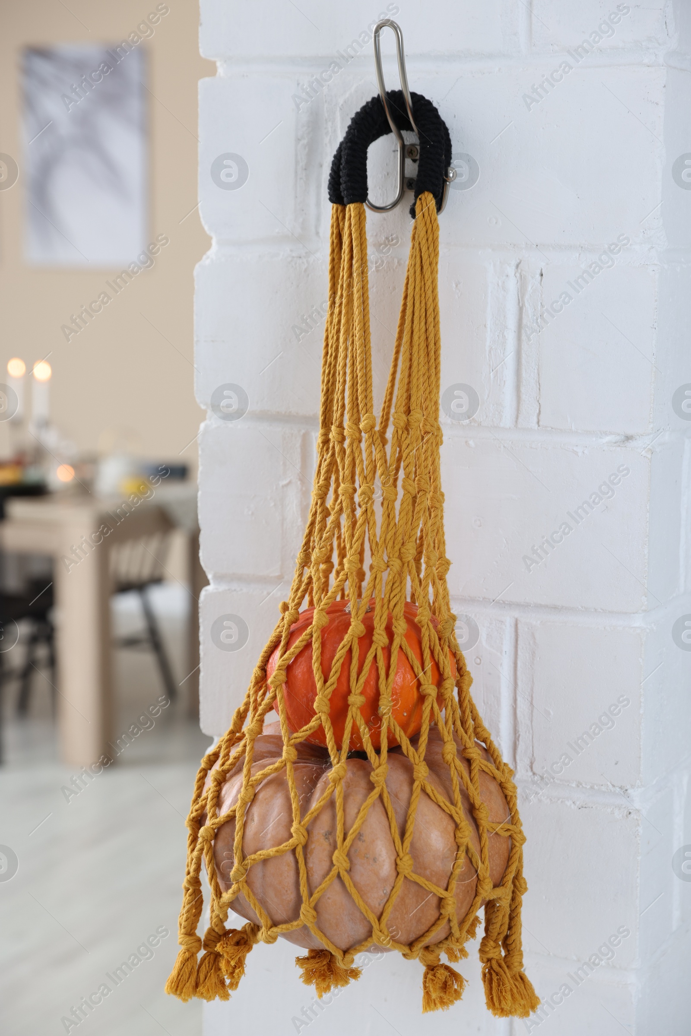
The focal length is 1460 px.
<question>Depth of the macrame fringe tassel @ (211, 969) from the viewer? Reply in plain English.</question>
<answer>Maybe 103.4 cm.</answer>
<question>Is the camera closer to the surface at (271, 299) than to the tan pumpkin @ (364, 847)? Return a boolean.</question>
<answer>false</answer>
<question>Say the depth of the macrame net bag @ (377, 588). Reply in plain English.</question>
<answer>Maybe 101.9 cm.</answer>
<question>How far apart are the macrame fringe tassel @ (211, 969) and the surface at (344, 374) in real space, point to point? Reply in plain English.</question>
<answer>~43.4 cm</answer>
<question>Estimate the real-world distance between the surface at (271, 299) and the macrame net bag @ (377, 588). Reply in plain English.</question>
<answer>Best guess: 28.0 cm.</answer>
<question>How far does the orange pumpkin @ (341, 692) lie from the point of view of this shot? Reply in plain English.</question>
<answer>It's roughly 99.2 cm from the lens.</answer>
<question>distance camera the surface at (586, 740)
Reply in plain English.</question>
<answer>Close to 112.7 cm.</answer>
<question>What depth would a depth sensor at the camera report for the surface at (666, 600)? Reply in plain English.</question>
<answer>The camera is 113.5 cm from the surface at (666, 600).</answer>
